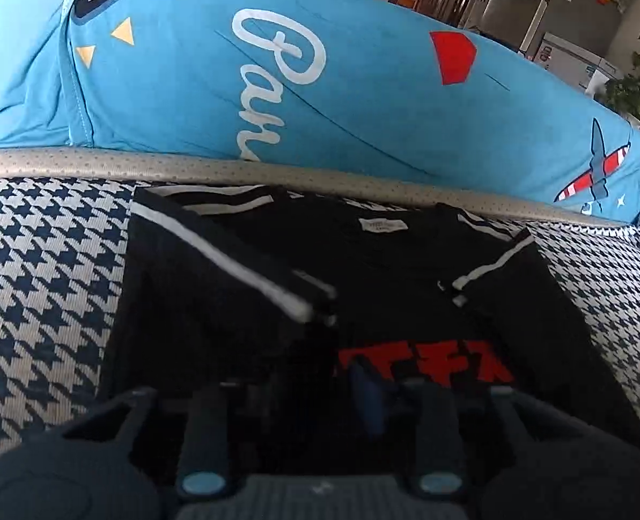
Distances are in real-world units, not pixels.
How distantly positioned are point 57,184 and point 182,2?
0.17 meters

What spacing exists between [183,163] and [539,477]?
300mm

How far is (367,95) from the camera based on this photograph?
1.091 feet

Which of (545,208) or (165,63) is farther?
(545,208)

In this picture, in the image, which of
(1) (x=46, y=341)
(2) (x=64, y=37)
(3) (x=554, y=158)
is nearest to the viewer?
(1) (x=46, y=341)

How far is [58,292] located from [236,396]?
0.16m

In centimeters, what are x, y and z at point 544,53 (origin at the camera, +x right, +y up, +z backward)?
(116.9, 109.2, -165.2)

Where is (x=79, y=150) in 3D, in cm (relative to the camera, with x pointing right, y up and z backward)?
(-18.7, 8.7, -26.3)

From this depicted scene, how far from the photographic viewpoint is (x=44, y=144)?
259 mm

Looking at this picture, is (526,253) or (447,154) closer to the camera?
(526,253)

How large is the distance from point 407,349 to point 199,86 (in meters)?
0.25

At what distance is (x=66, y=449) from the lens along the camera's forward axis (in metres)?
0.06

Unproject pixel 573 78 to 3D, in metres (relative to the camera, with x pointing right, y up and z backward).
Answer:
(1.167, 0.851, -1.436)

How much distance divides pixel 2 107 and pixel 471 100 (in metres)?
0.43

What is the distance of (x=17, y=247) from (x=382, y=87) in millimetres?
316

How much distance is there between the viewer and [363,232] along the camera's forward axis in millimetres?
289

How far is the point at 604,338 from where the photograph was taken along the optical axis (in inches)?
11.99

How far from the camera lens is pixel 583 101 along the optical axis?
42.1 centimetres

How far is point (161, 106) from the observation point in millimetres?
282

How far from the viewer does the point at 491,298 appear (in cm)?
27.2

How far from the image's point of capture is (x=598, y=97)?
50.96 inches

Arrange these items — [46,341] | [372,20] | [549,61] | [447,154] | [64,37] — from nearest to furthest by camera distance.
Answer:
[46,341] < [64,37] < [372,20] < [447,154] < [549,61]

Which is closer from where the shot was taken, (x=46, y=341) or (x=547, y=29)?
(x=46, y=341)
